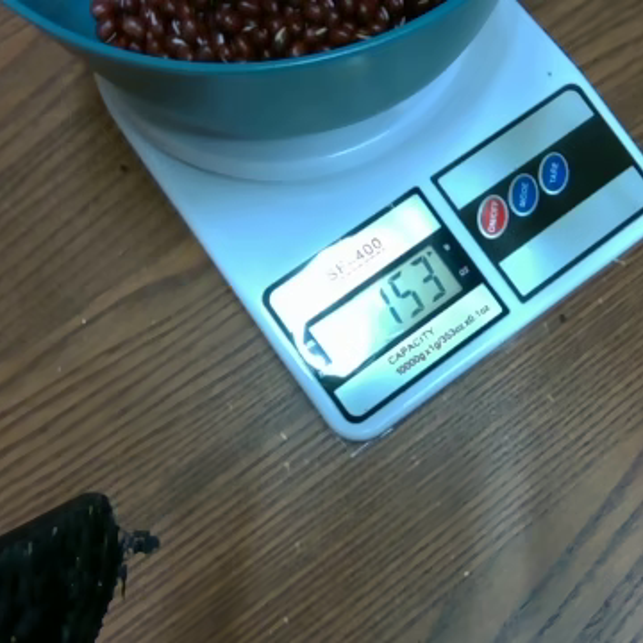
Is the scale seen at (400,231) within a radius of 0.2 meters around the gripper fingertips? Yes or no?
yes
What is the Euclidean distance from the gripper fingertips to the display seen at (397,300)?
Distance is 4.5 inches.
